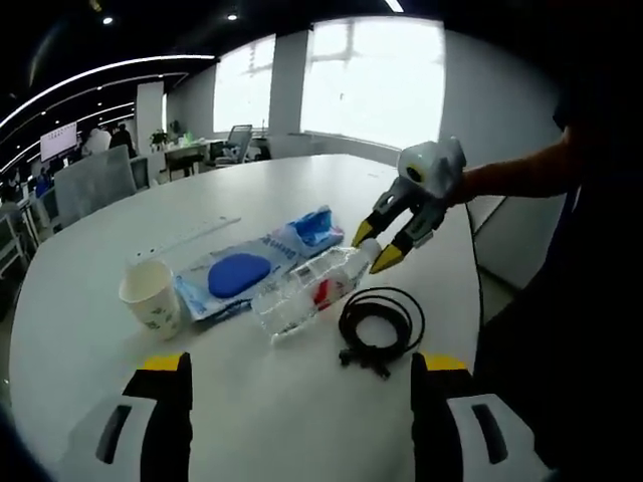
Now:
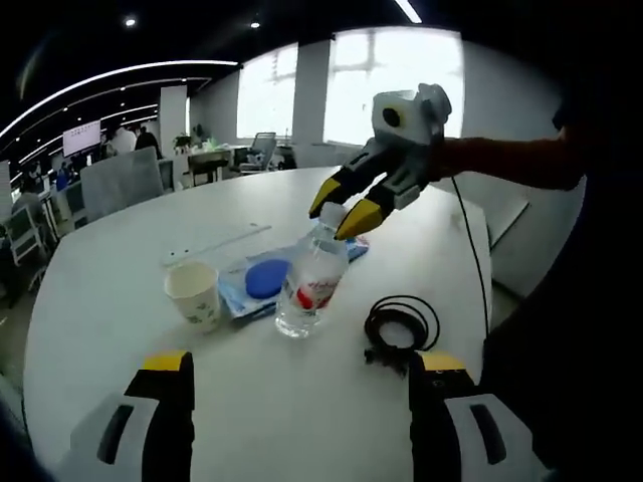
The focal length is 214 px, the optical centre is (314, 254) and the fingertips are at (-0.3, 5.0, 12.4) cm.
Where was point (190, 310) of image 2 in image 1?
[146, 316]
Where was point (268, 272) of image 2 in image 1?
[233, 268]
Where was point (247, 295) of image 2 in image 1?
[210, 295]
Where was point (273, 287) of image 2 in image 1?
[237, 285]
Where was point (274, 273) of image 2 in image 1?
[239, 269]
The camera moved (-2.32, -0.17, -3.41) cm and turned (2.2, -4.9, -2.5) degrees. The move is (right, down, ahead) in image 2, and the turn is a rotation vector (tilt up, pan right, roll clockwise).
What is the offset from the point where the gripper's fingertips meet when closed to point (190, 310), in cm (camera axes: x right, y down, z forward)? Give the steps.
In image 1: (146, 316)
Lens distortion: too large to triangulate
Depth ≈ 23.5 cm
Right of the camera ≈ -16.0 cm
Down from the camera ≈ 7.3 cm
Offset = (right, down, depth) - fingertips = (-16.0, 7.3, 23.5) - (-0.3, 5.0, 12.4) = (-15.7, 2.3, 11.1) cm
Would closing now pinch that exact spot? no
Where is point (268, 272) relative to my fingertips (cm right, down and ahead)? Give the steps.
In image 1: (233, 268)
Lens distortion: too large to triangulate
Depth ≈ 36.6 cm
Right of the camera ≈ -8.0 cm
Down from the camera ≈ 3.2 cm
Offset = (right, down, depth) - fingertips = (-8.0, 3.2, 36.6) - (-0.3, 5.0, 12.4) = (-7.7, -1.8, 24.2) cm
Would closing now pinch that exact spot? no
